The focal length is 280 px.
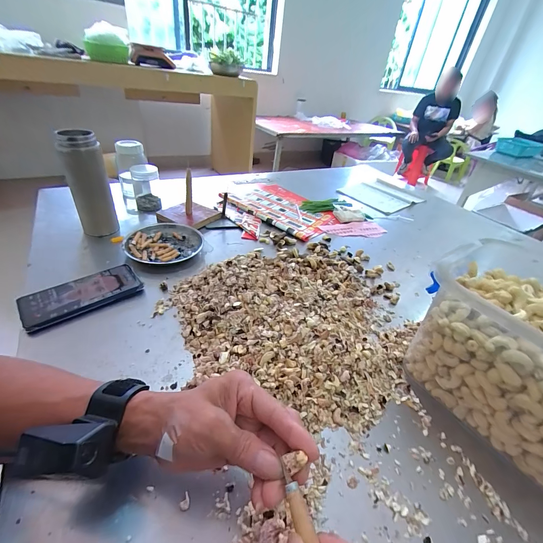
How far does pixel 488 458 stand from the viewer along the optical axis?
1.042ft

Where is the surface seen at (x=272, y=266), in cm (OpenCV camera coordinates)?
(0.2, -0.8, 49.2)

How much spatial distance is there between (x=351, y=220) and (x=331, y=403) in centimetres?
53.8

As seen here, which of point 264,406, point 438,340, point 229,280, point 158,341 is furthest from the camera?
point 229,280

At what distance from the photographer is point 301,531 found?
179 mm

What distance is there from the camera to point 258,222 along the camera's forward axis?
2.232ft

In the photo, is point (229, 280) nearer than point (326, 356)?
No

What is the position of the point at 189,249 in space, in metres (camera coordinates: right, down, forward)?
(-0.163, -0.044, 0.559)

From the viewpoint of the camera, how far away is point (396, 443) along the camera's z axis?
0.310 metres

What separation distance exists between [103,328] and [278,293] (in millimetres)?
258

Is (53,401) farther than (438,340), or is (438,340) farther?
(438,340)

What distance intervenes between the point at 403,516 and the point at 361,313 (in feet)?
0.847

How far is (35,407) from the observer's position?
238 mm

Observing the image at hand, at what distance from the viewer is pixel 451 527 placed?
0.841ft

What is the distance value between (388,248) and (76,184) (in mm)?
672

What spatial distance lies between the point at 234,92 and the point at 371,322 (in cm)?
255.9

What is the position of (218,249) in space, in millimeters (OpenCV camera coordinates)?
(-111, -46, 581)

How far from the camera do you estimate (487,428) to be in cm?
31.5

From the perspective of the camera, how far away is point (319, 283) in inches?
19.63

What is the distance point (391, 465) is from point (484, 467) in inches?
4.76

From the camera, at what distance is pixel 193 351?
1.223 feet

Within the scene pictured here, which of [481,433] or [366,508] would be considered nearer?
[366,508]

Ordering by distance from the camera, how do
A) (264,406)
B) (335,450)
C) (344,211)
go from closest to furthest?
1. (264,406)
2. (335,450)
3. (344,211)
